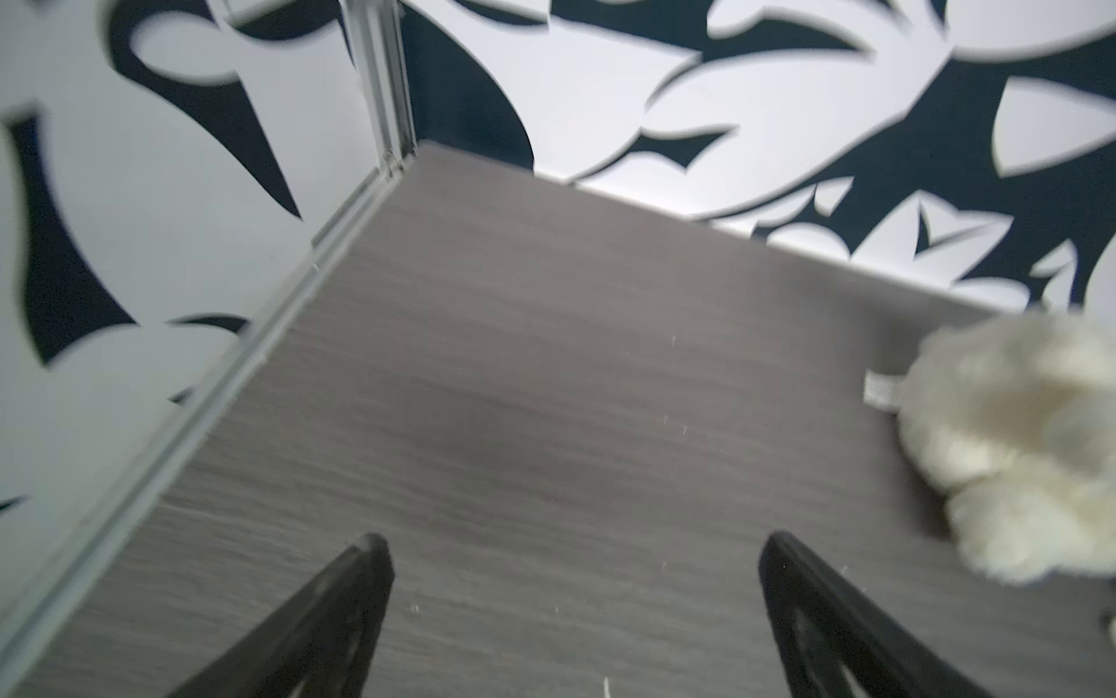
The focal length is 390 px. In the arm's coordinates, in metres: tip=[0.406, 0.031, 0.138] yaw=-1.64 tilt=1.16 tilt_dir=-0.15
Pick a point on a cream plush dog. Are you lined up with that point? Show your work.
Cream plush dog: at (1009, 386)
Spot straight below the gripper: (525, 616)
Gap right in the picture ≈ 0.277 m
Gap up in the picture ≈ 0.103 m
Picture right, in the arm's axes = (cos(yaw), sin(yaw)) = (cos(-1.64), sin(-1.64)) = (-0.069, -0.998)
Picture up, in the arm's axes = (-sin(yaw), cos(yaw)) = (0.998, -0.069)
Move = gap right × picture right + gap up × picture up = 0.277 × (-0.069, -0.998) + 0.103 × (0.998, -0.069) = (0.084, -0.284) m
Goal = tip + move = (0.406, 0.031) + (0.084, -0.284) = (0.490, -0.253) m
Distance to move = √(0.084² + (-0.284)²) = 0.296 m
Lined up (within 0.02 m)? 0.296 ≥ 0.02, so no
